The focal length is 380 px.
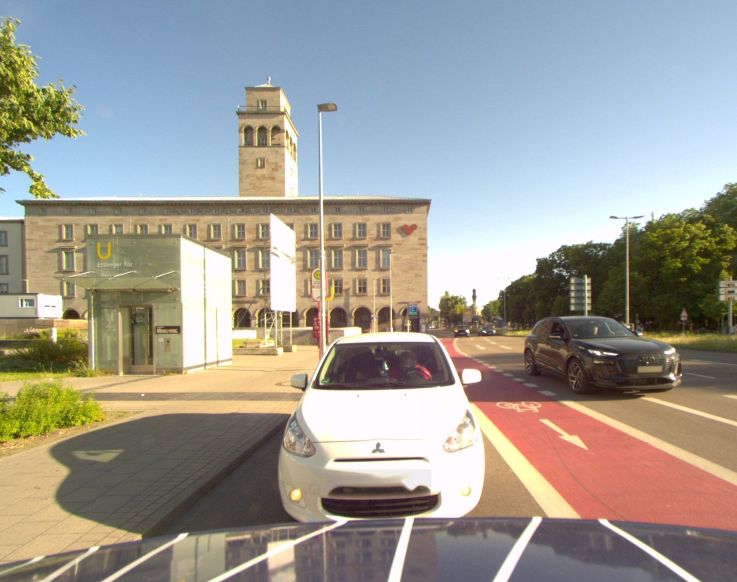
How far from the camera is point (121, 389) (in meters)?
9.99

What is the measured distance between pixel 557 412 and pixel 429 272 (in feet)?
163

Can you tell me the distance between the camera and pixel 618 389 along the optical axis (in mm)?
6825

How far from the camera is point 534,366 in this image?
9.65 meters

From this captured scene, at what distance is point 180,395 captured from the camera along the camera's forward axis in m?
9.11

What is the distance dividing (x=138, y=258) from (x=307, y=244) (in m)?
46.2

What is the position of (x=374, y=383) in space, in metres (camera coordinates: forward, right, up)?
(4.51, 0.09, -1.12)

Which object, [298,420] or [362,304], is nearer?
[298,420]

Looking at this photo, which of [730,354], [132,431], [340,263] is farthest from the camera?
[340,263]

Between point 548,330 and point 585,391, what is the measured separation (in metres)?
2.69

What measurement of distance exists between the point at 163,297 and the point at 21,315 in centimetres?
5057

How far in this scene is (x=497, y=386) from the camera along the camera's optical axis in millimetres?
9200

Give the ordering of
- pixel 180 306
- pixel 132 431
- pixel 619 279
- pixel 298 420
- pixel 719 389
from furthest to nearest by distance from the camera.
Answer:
pixel 619 279
pixel 180 306
pixel 719 389
pixel 132 431
pixel 298 420

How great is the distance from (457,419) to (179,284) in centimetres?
1111

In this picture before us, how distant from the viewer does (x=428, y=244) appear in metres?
56.4

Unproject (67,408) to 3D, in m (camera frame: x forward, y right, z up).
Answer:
(6.46, -4.74, -1.91)

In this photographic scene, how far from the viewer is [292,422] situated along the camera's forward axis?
10.2ft

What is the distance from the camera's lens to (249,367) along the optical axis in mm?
14645

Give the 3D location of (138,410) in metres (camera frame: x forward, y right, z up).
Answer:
(7.54, -4.31, -2.29)

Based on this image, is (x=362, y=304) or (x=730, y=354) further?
(x=362, y=304)

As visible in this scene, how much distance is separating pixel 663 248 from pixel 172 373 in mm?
61295

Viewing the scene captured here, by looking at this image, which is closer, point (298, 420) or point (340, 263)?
point (298, 420)

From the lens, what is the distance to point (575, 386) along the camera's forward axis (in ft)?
24.2
